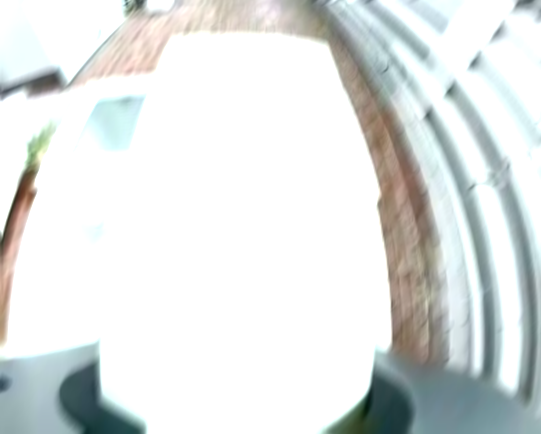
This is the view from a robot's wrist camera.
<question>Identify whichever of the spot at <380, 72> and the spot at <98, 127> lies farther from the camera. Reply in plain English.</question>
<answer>The spot at <380, 72>, it's more distant.</answer>
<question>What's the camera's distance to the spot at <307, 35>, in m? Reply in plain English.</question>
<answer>Roughly 1.277 m from the viewpoint.</answer>
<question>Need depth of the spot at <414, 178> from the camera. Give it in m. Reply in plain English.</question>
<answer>Approximately 0.979 m.</answer>
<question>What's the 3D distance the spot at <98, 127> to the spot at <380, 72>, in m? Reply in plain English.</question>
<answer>Somewhere around 1.627 m.</answer>
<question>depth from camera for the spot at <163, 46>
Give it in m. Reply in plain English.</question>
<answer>It's about 0.926 m away.</answer>
